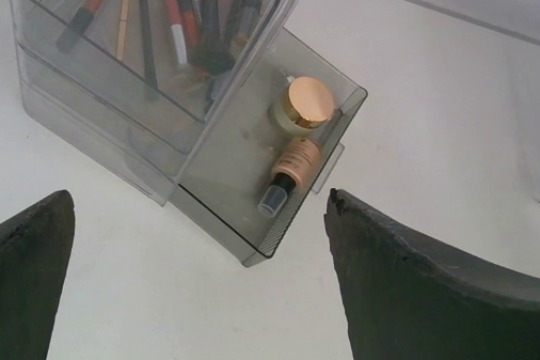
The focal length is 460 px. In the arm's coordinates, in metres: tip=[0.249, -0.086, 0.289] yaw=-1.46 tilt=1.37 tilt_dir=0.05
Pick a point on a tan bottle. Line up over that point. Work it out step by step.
Tan bottle: pixel (294, 167)
Spot straight below the gripper: (106, 316)
Error right in the picture ≈ 0.168 m
Error up in the picture ≈ 0.142 m
Picture right, in the arm's axes = (cos(yaw), sin(yaw)) = (cos(-1.46), sin(-1.46)) = (0.111, -0.994)
Picture up, in the arm's axes = (-sin(yaw), cos(yaw)) = (0.994, 0.111)
Move = error right · picture right + error up · picture up = 0.168 · (0.111, -0.994) + 0.142 · (0.994, 0.111) = (0.160, -0.151) m
Target = tip + move = (0.249, -0.086) + (0.160, -0.151) = (0.409, -0.237) m
Length of the move = √(0.160² + (-0.151)²) = 0.220 m
Lined up already (within 0.02 m)? 0.220 ≥ 0.02, so no
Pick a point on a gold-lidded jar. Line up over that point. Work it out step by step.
Gold-lidded jar: pixel (307, 103)
Spot straight below the gripper: (106, 316)
Error right in the picture ≈ 0.184 m
Error up in the picture ≈ 0.213 m
Picture right, in the arm's axes = (cos(yaw), sin(yaw)) = (cos(-1.46), sin(-1.46)) = (0.111, -0.994)
Picture up, in the arm's axes = (-sin(yaw), cos(yaw)) = (0.994, 0.111)
Move = error right · picture right + error up · picture up = 0.184 · (0.111, -0.994) + 0.213 · (0.994, 0.111) = (0.232, -0.159) m
Target = tip + move = (0.249, -0.086) + (0.232, -0.159) = (0.481, -0.245) m
Length of the move = √(0.232² + (-0.159)²) = 0.281 m
Lined up already (within 0.02 m)? 0.281 ≥ 0.02, so no
